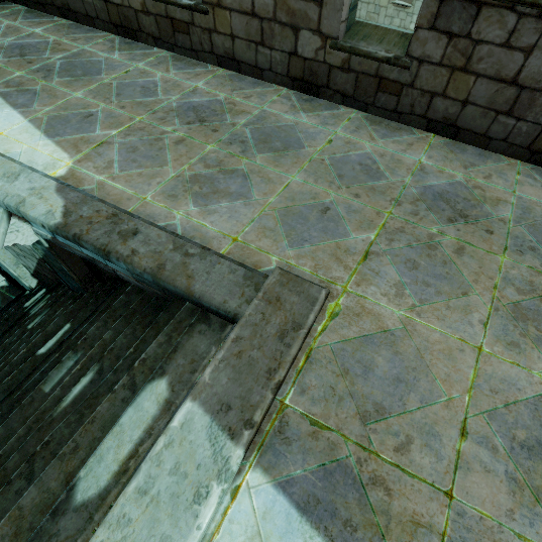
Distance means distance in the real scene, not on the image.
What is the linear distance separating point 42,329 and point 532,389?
646 cm

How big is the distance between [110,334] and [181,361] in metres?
1.59

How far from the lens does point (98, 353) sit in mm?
3718

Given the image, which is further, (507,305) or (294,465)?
(507,305)

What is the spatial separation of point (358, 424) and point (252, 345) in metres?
1.00

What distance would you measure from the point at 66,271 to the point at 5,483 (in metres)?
3.17

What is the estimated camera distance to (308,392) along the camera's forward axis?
8.17ft

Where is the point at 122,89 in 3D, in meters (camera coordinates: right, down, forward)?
(-2.24, -2.77, 5.15)

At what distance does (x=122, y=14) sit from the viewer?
5.90 m

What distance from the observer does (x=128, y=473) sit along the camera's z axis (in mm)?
2258

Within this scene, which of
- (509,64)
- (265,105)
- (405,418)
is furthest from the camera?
(265,105)

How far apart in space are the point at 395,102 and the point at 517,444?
4.39 m

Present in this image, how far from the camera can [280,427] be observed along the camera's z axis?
2345 mm

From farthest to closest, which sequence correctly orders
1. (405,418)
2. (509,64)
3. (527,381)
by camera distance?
(509,64)
(527,381)
(405,418)

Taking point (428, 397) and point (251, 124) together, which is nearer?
point (428, 397)

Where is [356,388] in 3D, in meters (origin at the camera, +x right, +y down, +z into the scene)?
(0.69, 0.93, 2.51)

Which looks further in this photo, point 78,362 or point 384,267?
point 78,362

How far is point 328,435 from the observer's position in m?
2.31

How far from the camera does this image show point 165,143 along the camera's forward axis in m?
4.35

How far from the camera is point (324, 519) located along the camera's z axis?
79.7 inches

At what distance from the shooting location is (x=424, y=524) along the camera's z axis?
2.00 meters

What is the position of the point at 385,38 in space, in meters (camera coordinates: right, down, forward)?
(1.58, -3.19, 4.41)

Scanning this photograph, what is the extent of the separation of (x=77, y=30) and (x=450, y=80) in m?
6.65
